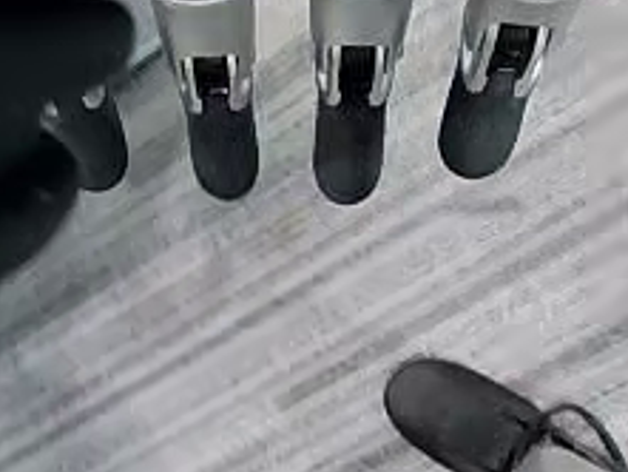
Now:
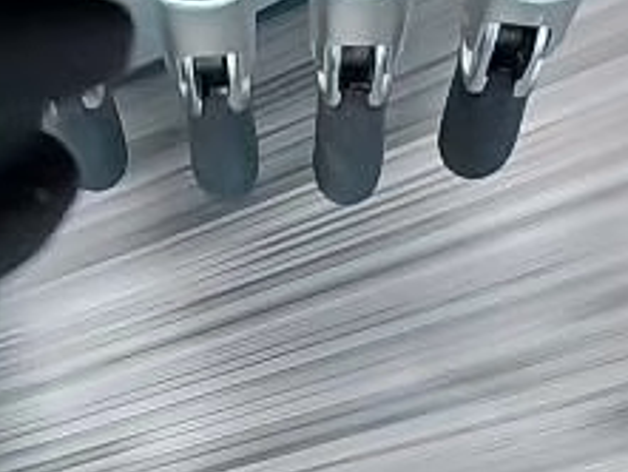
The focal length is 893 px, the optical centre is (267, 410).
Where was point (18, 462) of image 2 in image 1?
out of view
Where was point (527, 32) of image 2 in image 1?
on the gripper
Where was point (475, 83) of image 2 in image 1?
on the gripper
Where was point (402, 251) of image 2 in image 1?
[84, 403]
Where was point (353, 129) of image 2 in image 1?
on the gripper
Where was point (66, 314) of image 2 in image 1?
out of view
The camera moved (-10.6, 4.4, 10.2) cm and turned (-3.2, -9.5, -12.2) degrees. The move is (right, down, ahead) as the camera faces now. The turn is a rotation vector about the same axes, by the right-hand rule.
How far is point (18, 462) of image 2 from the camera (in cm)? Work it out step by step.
Match in image 1: out of view, so can't triangulate
Depth by eye ≈ 71.1 cm
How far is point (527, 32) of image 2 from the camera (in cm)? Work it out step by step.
Match in image 1: it moves with the camera, so can't triangulate
Depth by eye ≈ 13.4 cm
